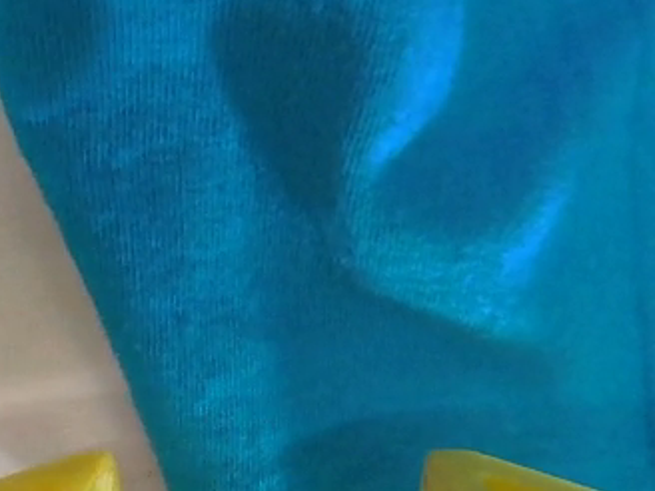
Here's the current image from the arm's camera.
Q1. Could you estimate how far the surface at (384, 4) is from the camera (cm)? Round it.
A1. About 7 centimeters from the camera.

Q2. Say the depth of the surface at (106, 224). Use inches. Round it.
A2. The camera is 3 inches from the surface at (106, 224).

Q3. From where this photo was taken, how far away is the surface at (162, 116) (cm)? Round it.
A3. About 8 centimeters from the camera.

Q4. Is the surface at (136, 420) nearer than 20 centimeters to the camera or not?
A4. yep

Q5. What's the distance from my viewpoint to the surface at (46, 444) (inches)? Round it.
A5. The camera is 4 inches from the surface at (46, 444).

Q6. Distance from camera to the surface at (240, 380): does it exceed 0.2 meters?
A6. nope

